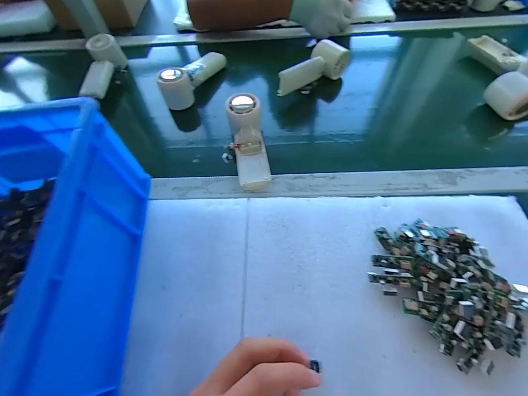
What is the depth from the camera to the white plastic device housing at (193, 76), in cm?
46.5
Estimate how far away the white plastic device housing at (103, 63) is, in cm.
48.8
